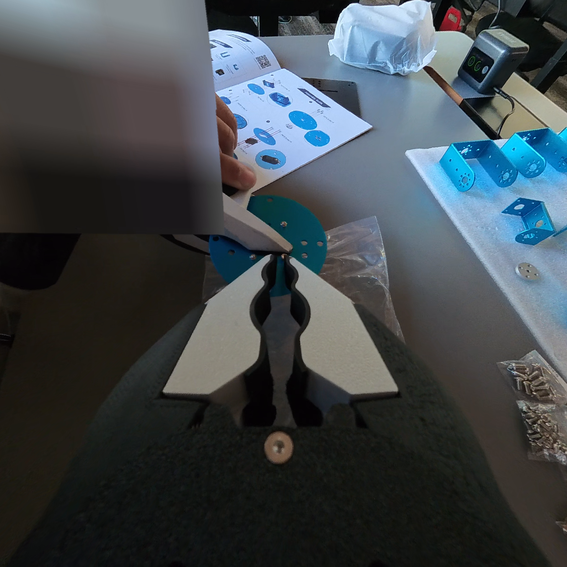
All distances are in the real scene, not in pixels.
Operator: Compute the norm of the vector from the spot at pixel (84, 346) to the spot at pixel (314, 511). Round it.
Robot: ~23 cm.
Operator: Is the spot at pixel (72, 411) less than 43 cm from the camera?
Robot: Yes.
Operator: I'd like the distance from the camera to the spot at pixel (122, 394). Round it.
Robot: ~6 cm.
Operator: The spot at pixel (84, 346) or the spot at pixel (314, 511), farther from camera?
Robot: The spot at pixel (84, 346).
Operator: how far is the spot at pixel (398, 261) from the spot at pixel (401, 200) in real life
Round it.
Robot: ~9 cm.
